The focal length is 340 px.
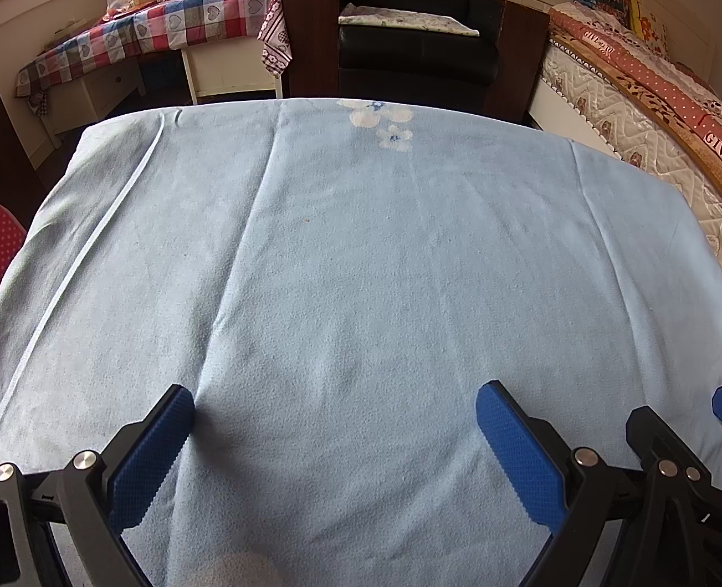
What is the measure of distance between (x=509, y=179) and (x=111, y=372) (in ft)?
0.772

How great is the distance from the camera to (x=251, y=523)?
0.294 ft

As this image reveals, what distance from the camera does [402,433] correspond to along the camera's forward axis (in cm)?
11.2

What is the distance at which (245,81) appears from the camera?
1.093 meters

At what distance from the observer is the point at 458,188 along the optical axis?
0.182 meters

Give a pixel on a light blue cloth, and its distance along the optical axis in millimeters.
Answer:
[367,269], 149 millimeters

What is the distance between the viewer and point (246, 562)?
81 millimetres

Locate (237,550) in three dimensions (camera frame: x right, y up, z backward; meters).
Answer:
(-0.039, -0.085, -0.083)

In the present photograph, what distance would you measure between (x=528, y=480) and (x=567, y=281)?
114 mm

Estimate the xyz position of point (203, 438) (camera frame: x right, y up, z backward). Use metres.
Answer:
(-0.055, -0.052, -0.104)

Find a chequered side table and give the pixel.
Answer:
(172, 26)

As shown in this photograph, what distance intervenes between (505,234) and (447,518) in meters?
0.135

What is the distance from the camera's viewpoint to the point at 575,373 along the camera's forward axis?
12.5 cm

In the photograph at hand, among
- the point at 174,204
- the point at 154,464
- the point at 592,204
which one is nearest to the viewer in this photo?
the point at 154,464

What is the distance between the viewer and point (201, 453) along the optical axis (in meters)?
0.101

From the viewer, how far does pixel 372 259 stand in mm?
152

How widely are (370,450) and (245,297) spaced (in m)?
0.079

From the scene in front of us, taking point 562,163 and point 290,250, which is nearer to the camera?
point 290,250

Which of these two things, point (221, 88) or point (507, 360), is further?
point (221, 88)
